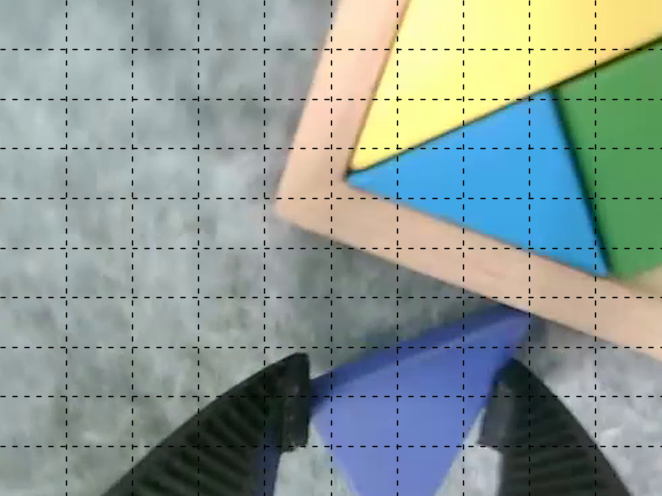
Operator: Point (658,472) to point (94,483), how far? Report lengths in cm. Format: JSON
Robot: {"estimate_cm": 13.5}
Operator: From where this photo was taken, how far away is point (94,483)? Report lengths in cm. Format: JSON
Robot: {"estimate_cm": 15.4}
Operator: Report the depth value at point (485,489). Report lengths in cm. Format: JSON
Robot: {"estimate_cm": 14.2}
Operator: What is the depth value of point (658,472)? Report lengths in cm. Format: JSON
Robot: {"estimate_cm": 13.4}
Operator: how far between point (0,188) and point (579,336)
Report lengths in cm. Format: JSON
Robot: {"estimate_cm": 12.3}
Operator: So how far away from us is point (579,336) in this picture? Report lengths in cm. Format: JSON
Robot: {"estimate_cm": 12.4}
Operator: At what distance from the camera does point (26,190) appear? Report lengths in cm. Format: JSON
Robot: {"estimate_cm": 12.8}
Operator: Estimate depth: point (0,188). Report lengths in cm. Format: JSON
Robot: {"estimate_cm": 12.8}
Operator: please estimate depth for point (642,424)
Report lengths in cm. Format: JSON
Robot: {"estimate_cm": 13.0}
